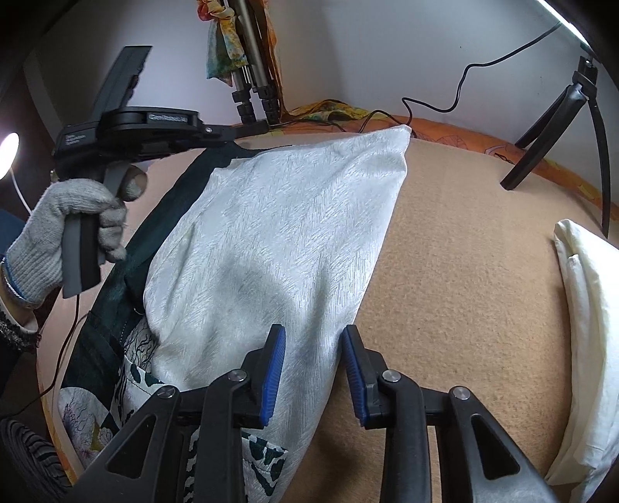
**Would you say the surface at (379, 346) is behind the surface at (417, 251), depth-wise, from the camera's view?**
No.

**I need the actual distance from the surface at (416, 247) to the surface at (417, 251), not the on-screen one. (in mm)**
roughly 3 millimeters

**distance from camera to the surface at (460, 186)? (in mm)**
The surface at (460, 186) sits about 157 millimeters away.

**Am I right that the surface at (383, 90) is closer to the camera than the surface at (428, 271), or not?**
No.

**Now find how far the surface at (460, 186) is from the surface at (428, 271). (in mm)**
About 87 millimeters, straight-line.

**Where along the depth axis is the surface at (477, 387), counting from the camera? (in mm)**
The depth is 89 millimeters.

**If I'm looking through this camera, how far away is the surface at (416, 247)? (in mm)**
Estimated at 147 millimeters.

